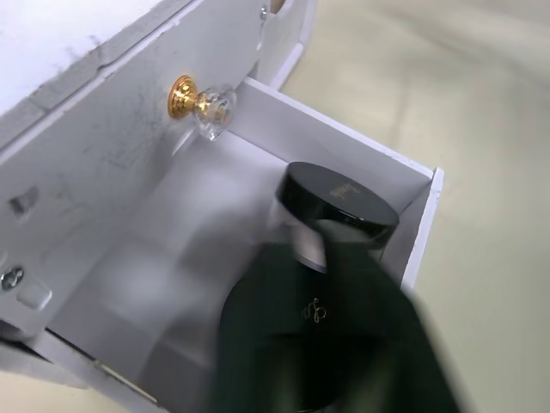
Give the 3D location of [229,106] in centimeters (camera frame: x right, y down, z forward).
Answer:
(-1.5, -3.3, 11.3)

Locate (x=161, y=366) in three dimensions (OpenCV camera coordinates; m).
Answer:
(-0.046, 0.065, 0.137)

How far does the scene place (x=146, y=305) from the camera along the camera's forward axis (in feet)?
0.50

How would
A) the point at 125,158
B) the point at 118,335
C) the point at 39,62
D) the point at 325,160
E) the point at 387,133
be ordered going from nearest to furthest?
1. the point at 39,62
2. the point at 125,158
3. the point at 118,335
4. the point at 325,160
5. the point at 387,133

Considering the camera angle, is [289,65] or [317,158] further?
[289,65]

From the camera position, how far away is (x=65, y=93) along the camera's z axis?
6.9 centimetres

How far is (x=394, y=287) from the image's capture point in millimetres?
71

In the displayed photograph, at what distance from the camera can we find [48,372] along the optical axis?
10.3cm

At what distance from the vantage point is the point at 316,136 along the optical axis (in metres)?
0.18

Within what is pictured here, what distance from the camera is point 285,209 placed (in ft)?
0.43

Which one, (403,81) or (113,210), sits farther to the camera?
(403,81)

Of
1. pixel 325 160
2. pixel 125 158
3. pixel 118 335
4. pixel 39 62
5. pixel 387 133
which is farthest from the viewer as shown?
pixel 387 133

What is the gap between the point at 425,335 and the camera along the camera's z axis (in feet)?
0.21

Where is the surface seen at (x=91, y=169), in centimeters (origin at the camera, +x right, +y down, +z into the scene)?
(-4.6, -0.9, 8.4)

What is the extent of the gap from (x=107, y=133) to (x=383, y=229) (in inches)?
3.82

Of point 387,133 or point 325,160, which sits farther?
point 387,133

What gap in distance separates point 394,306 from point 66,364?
9.5cm

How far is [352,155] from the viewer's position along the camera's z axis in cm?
17.8

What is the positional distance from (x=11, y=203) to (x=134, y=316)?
0.10 meters

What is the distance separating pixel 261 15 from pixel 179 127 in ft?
0.26

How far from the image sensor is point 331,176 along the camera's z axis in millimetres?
152

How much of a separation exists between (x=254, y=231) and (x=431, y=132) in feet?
0.59

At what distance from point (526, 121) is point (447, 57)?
0.10 meters
